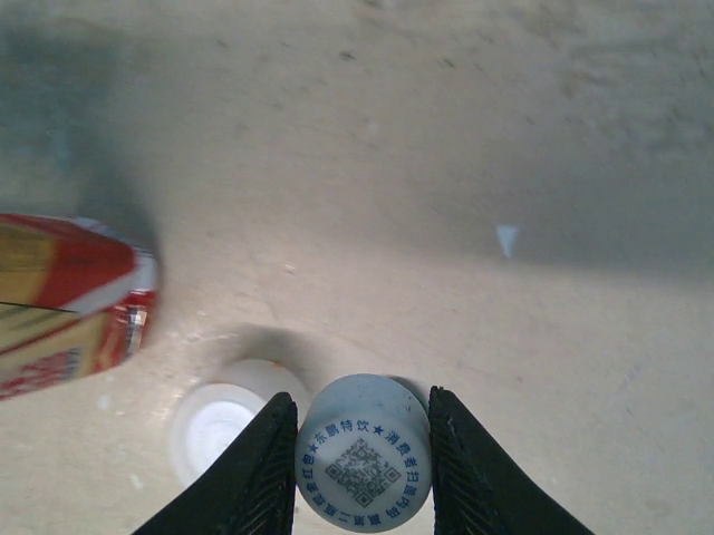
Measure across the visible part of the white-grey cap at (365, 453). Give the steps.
Physical size: about 2.7 cm
Endpoints: (295, 453), (431, 453)
Size in the image = 431 - 295 = 136 px
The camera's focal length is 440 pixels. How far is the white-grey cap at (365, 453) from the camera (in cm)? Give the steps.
Depth = focal length * physical size / size in the image = 440 * 2.7 / 136 = 8.7 cm
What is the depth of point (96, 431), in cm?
22.6
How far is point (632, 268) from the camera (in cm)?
17.8
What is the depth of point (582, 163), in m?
0.180
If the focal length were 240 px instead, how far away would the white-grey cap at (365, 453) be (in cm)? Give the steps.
Depth = focal length * physical size / size in the image = 240 * 2.7 / 136 = 4.8 cm
